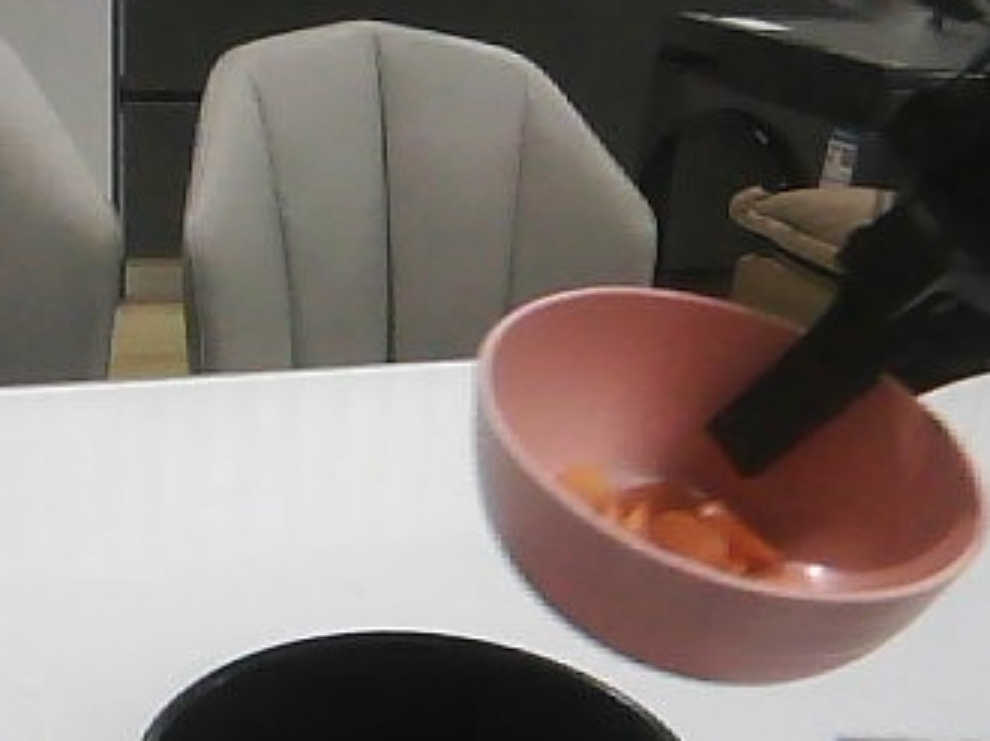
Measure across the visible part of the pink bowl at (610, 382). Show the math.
Physical span ≈ 12.3 cm
Edge pixels: (478, 375), (929, 601)
Span in pixels = sqrt((929 - 478)^2 + (601 - 375)^2) = 504 px
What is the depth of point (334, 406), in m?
0.938
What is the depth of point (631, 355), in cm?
42.5
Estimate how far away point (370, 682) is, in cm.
50.0
